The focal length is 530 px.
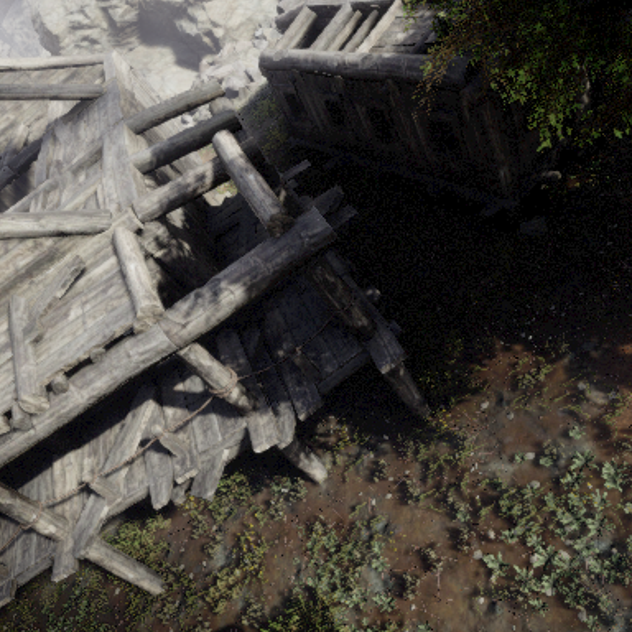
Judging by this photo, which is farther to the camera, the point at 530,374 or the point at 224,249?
the point at 224,249

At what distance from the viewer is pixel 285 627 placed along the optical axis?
8988mm

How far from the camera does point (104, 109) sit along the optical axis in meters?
14.8

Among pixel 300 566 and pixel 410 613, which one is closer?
pixel 410 613

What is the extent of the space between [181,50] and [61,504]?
2470cm

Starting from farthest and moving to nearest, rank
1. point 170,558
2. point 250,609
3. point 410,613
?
point 170,558, point 250,609, point 410,613

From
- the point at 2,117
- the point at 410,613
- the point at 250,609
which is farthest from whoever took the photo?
the point at 2,117

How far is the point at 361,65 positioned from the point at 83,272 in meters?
8.17

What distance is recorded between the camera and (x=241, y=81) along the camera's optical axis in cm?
2315

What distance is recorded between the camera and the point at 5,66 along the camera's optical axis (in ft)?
61.4

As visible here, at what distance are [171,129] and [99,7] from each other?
12463mm

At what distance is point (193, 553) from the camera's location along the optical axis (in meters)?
10.9

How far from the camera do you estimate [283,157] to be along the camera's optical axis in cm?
1920

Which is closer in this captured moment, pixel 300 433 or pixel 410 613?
pixel 410 613

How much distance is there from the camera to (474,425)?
9793mm

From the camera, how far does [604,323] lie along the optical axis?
9.87 metres

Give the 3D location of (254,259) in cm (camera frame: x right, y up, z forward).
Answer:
(-93, 79, 774)

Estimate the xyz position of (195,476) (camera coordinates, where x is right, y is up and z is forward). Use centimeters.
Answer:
(-225, -298, 934)

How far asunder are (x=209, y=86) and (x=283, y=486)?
9.30 metres

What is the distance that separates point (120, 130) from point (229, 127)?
9.55ft

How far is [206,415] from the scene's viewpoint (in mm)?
9542

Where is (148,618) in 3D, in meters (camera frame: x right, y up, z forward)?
(-3.57, -6.45, 10.48)

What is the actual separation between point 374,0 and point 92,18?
1916 cm
